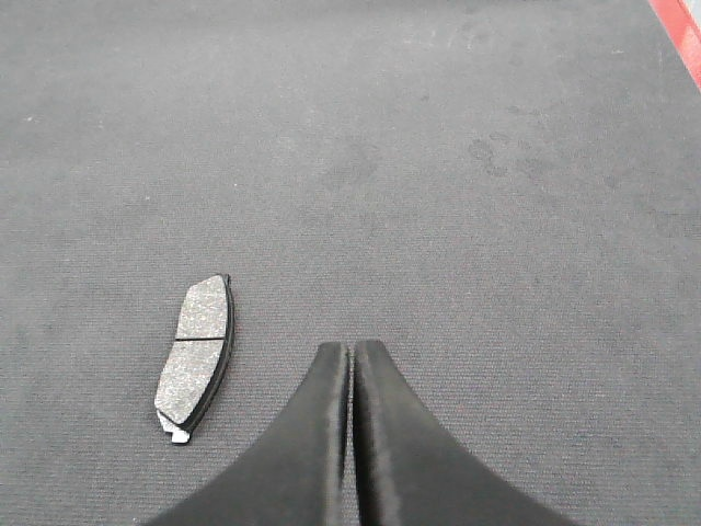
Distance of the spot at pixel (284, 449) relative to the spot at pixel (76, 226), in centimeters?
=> 40.7 centimeters.
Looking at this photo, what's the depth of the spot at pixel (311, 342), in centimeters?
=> 34.4 centimeters.
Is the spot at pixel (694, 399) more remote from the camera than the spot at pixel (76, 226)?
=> No.
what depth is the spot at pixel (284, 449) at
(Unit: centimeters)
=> 7.5 centimeters.
